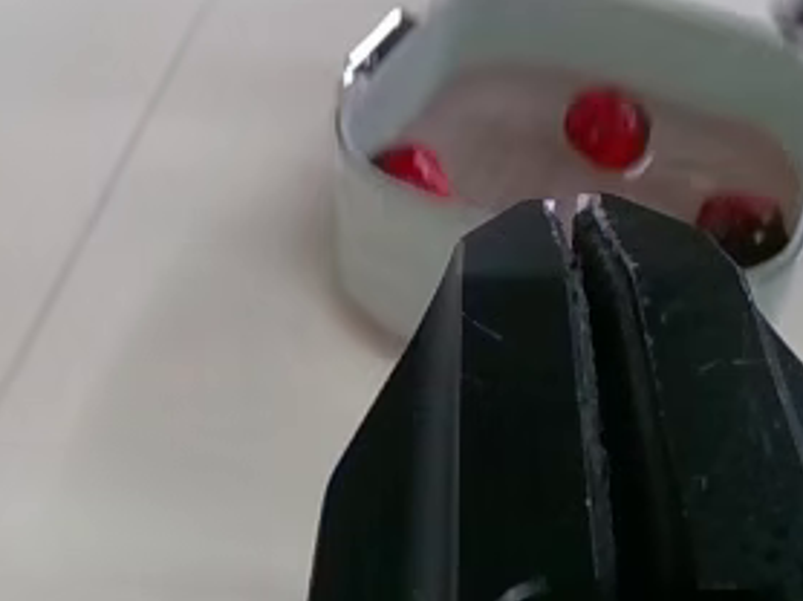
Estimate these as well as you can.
[request] teleop here, will the red cherry at pixel <610, 128> fit between the pads at 0.6 in open?
[reply] No.
